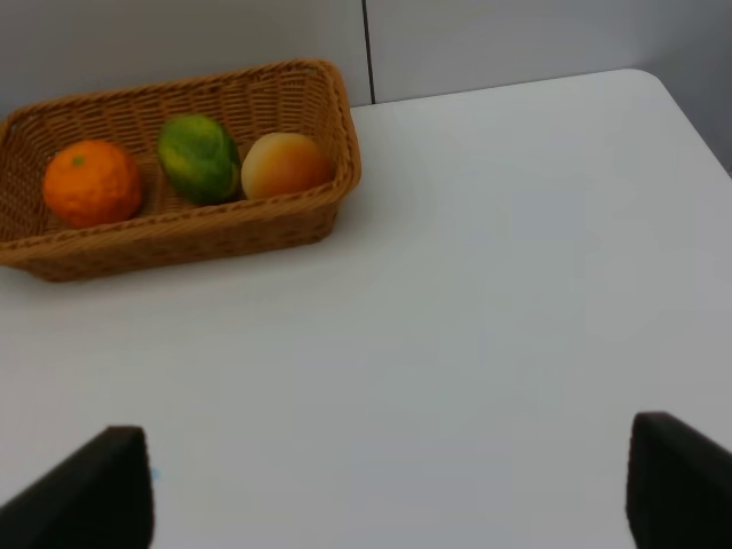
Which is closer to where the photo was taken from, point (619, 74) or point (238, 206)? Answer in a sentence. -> It's point (238, 206).
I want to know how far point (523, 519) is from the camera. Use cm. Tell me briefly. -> Roughly 38.7 cm.
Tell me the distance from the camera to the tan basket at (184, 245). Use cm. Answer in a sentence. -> I'd say 52.8 cm.
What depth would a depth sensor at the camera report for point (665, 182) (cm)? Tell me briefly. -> Roughly 56.7 cm.
